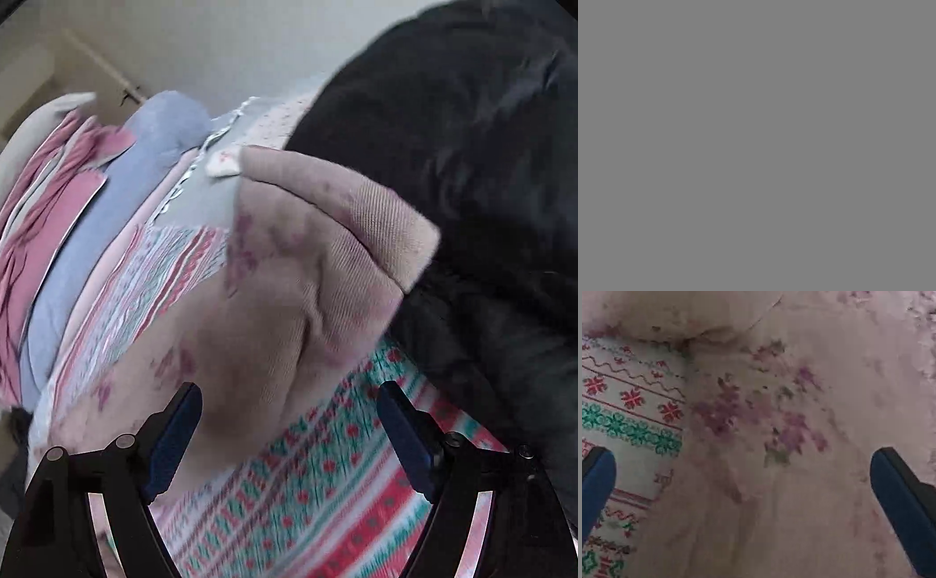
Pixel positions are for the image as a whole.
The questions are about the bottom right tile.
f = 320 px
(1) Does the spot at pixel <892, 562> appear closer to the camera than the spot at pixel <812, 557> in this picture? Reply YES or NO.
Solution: NO
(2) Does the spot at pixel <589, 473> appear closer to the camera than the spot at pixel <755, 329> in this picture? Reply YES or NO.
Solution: YES
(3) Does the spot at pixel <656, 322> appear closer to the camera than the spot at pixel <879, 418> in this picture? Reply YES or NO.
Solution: YES
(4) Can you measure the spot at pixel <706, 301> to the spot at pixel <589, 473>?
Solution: 165 millimetres
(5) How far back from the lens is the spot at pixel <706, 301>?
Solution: 212 millimetres
